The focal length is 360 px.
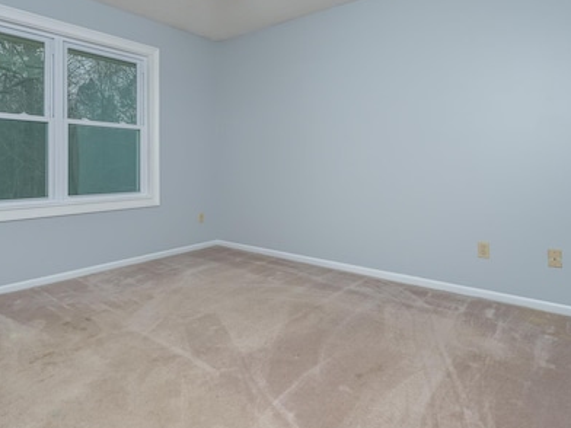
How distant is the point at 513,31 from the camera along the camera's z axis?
2557mm

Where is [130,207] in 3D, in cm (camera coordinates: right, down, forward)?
(-157, -8, 358)

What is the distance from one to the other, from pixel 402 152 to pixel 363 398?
2.05m

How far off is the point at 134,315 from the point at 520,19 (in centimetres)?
333

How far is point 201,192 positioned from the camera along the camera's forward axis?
4.32 metres

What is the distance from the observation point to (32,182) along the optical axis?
2943 mm

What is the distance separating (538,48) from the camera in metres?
2.49

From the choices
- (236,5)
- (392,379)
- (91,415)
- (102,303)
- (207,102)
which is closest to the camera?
(91,415)

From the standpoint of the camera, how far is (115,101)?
3.45 metres

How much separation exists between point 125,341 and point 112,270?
1.53 meters

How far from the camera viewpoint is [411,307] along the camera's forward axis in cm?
269

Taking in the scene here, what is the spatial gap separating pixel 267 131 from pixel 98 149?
1.74m

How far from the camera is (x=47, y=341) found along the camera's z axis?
2.06m

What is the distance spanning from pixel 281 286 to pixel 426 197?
4.54ft

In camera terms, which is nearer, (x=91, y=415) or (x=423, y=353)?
(x=91, y=415)

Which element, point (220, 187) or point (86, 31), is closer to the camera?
point (86, 31)

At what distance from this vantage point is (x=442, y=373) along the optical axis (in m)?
1.89

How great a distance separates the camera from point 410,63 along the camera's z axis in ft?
9.79

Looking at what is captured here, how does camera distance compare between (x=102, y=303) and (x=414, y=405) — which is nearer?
(x=414, y=405)

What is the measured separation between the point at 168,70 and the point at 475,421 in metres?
3.82

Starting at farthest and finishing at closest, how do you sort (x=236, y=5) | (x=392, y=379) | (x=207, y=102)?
(x=207, y=102)
(x=236, y=5)
(x=392, y=379)

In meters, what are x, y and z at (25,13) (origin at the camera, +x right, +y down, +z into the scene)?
(-2.08, -1.60, 2.63)

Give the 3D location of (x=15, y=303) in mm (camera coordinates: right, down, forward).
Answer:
(-1949, 631, 2569)
